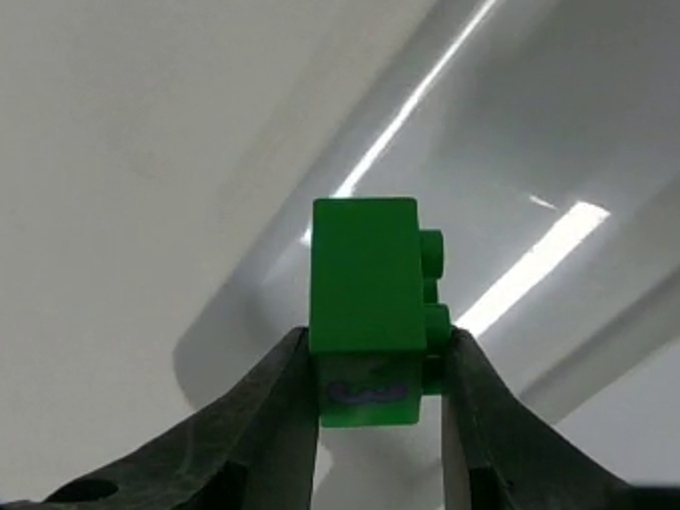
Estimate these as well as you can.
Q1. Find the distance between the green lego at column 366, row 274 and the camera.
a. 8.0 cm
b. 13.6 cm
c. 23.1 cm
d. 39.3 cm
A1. b.

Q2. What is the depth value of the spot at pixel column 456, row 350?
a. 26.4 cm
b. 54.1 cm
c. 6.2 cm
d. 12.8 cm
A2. d.

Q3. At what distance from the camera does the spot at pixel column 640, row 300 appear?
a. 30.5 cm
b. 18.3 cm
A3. b.

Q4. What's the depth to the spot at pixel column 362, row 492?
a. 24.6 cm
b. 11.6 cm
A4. a.

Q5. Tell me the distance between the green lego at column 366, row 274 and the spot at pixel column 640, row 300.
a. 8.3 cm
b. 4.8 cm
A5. a.

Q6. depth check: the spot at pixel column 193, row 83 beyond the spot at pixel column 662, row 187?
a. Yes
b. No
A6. a.

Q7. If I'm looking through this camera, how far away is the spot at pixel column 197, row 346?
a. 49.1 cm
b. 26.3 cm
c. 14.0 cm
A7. b.

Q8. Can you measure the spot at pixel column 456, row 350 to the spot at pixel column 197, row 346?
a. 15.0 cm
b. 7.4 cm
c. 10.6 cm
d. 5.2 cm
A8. a.

